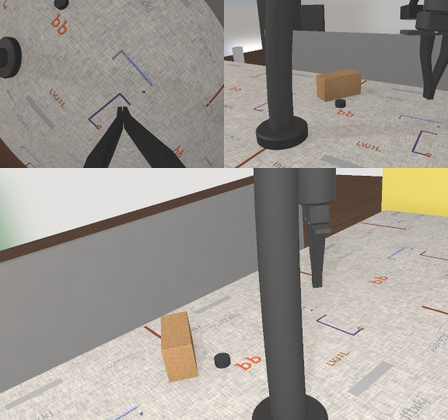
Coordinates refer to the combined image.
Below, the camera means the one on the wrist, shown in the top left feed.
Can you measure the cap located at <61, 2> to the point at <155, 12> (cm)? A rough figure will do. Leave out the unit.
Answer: 16
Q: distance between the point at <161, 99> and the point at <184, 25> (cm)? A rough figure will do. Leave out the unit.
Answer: 14
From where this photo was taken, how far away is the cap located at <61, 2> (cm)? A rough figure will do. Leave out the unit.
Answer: 16
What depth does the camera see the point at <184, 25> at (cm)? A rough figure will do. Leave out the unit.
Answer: 17
